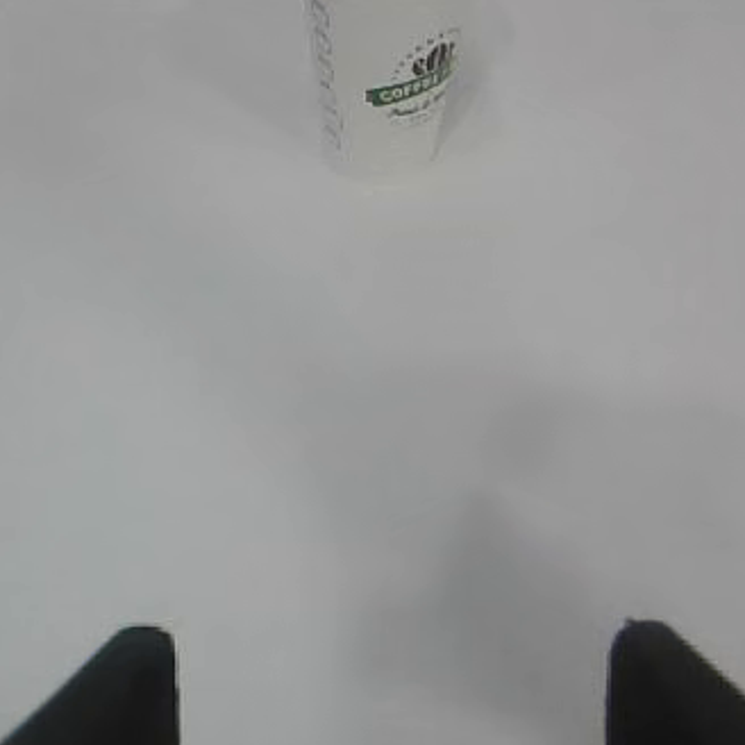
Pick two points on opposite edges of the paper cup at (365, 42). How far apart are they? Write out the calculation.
Real size ≈ 6.9 cm
Edges: (310, 42), (464, 42)
Size in the image = 464 - 310 = 154 px
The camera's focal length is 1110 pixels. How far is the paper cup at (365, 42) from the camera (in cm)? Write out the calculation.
Distance = focal length × real size / size in the image = 1110 × 6.9 / 154 = 49.7 cm
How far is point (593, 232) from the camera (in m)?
0.534
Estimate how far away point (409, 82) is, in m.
0.503
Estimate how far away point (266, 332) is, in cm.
48.1
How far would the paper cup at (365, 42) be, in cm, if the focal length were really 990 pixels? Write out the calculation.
Distance = focal length × real size / size in the image = 990 × 6.9 / 154 = 44.4 cm
